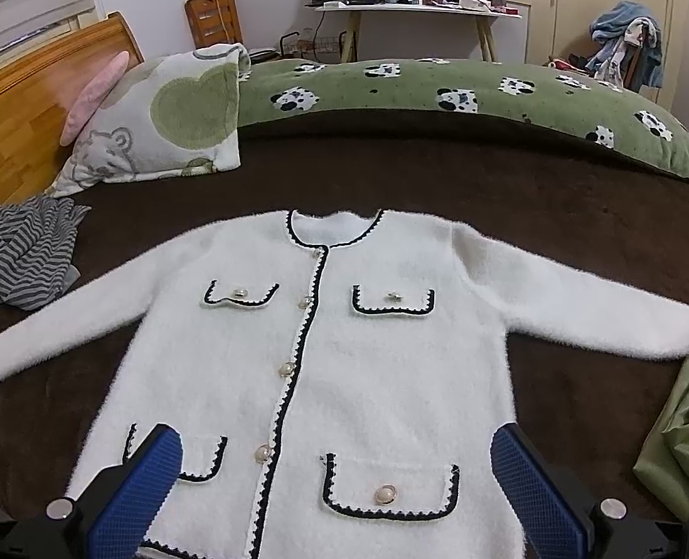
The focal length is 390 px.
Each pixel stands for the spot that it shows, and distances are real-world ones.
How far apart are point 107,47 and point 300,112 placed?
1.00 meters

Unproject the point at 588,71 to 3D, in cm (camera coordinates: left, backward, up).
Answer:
(-129.8, -155.0, 115.2)

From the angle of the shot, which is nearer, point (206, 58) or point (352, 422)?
point (352, 422)

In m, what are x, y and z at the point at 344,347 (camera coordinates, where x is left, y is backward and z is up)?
(0.000, -0.467, -0.083)

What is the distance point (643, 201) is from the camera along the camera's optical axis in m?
0.70

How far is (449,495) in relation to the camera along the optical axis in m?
0.32

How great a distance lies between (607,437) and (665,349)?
198 mm

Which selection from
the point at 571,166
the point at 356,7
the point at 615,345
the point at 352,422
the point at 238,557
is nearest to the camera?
the point at 238,557

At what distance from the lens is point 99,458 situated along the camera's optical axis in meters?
0.36

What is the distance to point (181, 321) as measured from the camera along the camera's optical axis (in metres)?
0.52

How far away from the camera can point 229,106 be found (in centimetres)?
88.4

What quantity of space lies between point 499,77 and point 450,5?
1.08 meters

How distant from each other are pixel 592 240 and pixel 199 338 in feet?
2.27

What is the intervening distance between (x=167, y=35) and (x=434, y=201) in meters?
1.79

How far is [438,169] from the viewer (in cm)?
80.2

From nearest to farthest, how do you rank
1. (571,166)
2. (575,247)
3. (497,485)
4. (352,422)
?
(497,485) → (352,422) → (575,247) → (571,166)

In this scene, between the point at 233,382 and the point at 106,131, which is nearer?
the point at 233,382

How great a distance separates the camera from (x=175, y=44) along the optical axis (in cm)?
166.0

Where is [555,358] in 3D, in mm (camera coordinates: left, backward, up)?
(-277, -447, -97)

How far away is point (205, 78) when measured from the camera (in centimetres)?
85.7

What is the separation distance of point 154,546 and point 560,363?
523 mm

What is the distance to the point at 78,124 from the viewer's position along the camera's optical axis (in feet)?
2.90

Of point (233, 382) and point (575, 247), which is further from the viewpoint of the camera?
point (575, 247)
